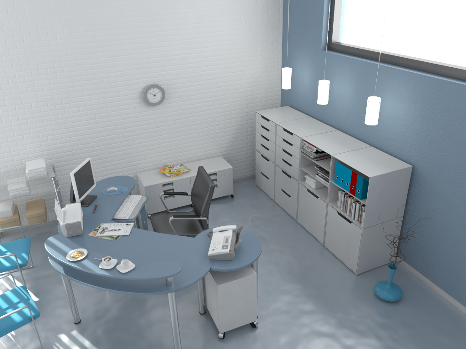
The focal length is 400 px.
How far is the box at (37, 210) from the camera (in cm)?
485.2
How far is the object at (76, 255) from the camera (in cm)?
316.4
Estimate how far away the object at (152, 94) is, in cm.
513.3
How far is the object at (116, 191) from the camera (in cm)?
442.8
